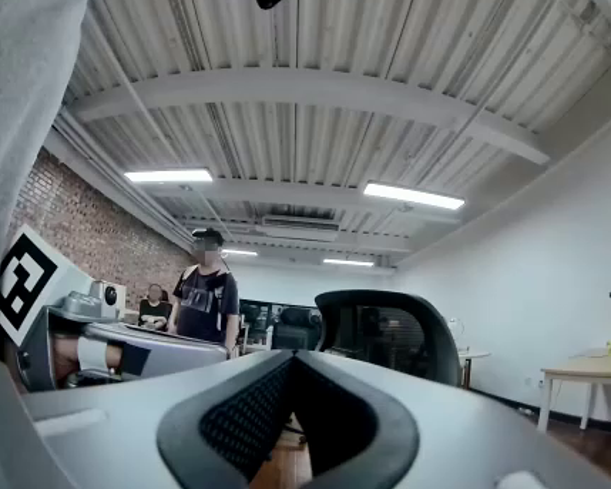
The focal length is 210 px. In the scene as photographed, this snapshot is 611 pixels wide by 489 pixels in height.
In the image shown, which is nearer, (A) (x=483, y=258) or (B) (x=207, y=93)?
(B) (x=207, y=93)

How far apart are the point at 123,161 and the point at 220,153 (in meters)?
1.709

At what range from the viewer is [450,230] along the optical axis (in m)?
3.286

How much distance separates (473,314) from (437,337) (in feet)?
11.220

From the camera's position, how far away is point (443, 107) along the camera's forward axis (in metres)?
1.459

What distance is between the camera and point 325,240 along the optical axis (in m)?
4.305

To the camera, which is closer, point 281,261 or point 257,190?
point 257,190

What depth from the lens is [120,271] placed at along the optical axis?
2.903 meters

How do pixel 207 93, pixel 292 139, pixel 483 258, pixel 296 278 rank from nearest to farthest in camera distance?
pixel 207 93 < pixel 292 139 < pixel 483 258 < pixel 296 278

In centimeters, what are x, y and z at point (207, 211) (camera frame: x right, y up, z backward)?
(-197.3, 66.7, -406.1)

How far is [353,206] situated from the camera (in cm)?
303.6

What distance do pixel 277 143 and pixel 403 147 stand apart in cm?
143.0

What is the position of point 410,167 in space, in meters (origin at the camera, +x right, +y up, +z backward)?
(1.317, 0.959, -2.474)

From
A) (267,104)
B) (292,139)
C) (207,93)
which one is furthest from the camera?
(292,139)

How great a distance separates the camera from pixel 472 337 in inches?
102.31

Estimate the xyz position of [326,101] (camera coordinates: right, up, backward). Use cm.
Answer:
(17.5, 111.7, -151.6)

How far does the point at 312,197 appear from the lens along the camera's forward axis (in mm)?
3003

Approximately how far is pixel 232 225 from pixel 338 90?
346.3 centimetres

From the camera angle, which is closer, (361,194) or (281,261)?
(361,194)

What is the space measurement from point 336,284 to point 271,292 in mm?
1503

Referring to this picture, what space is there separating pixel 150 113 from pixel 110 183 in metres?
1.422

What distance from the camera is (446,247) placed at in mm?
3531

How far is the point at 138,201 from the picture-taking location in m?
2.937
